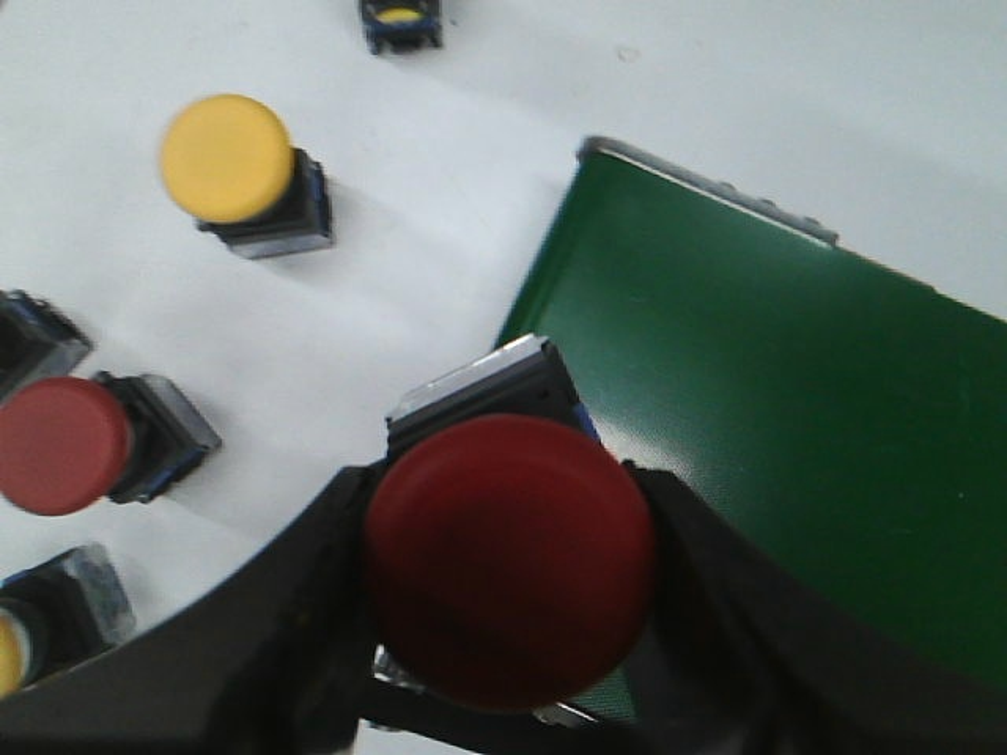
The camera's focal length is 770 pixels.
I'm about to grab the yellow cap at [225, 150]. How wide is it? Looks like 37mm.
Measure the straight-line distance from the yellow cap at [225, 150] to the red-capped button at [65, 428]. They're about 89mm apart.
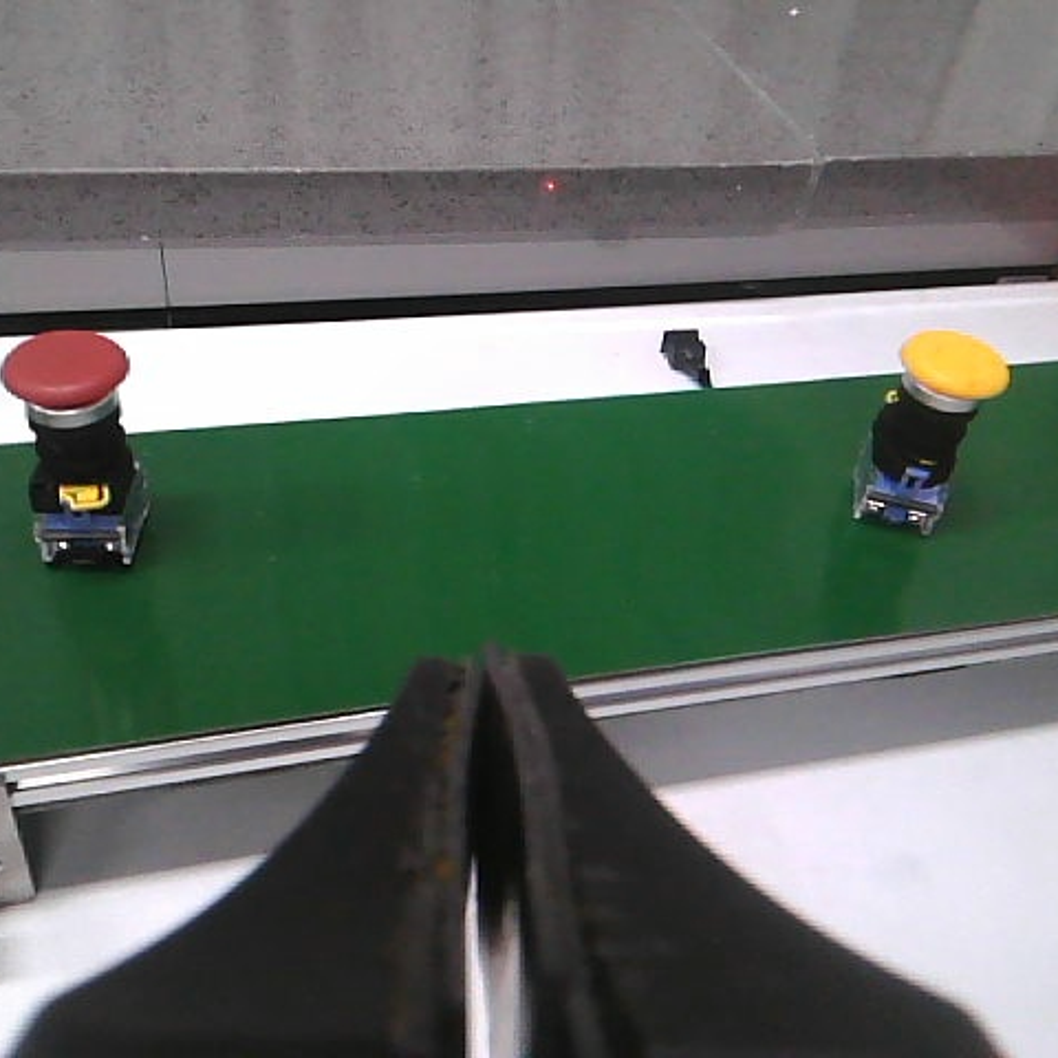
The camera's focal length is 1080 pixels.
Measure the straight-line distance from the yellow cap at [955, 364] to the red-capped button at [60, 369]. They're about 303mm apart.
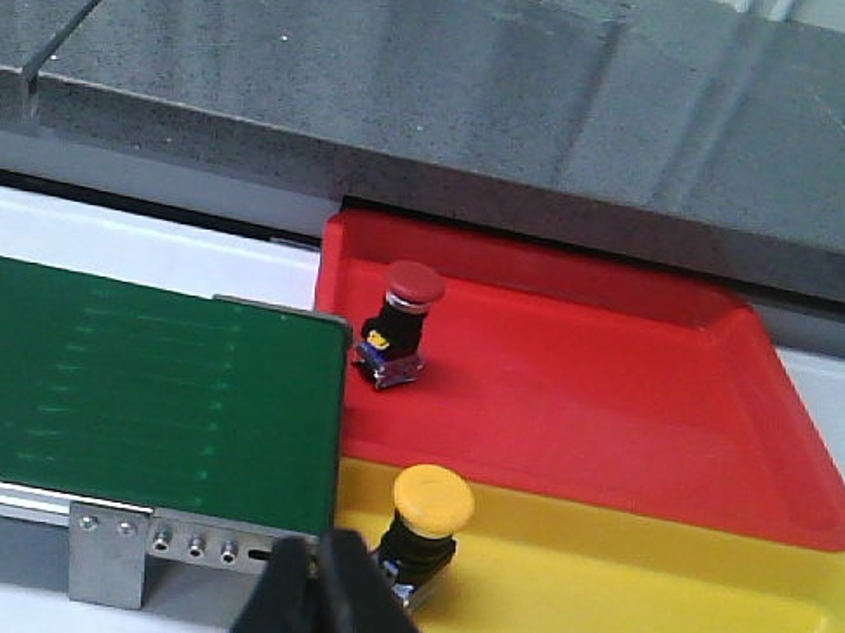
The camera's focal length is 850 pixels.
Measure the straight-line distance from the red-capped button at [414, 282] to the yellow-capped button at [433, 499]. They're about 163mm apart.
